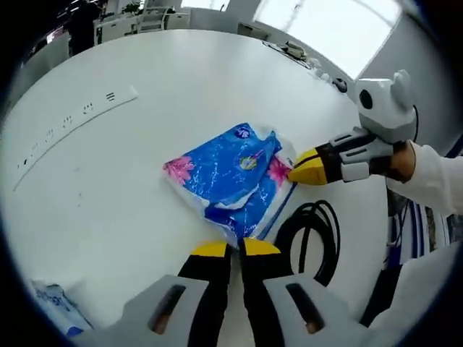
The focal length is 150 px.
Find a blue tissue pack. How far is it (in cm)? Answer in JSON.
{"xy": [230, 178], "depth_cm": 14.1}
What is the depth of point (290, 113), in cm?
27.8
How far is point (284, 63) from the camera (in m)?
0.57
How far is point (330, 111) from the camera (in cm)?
41.1
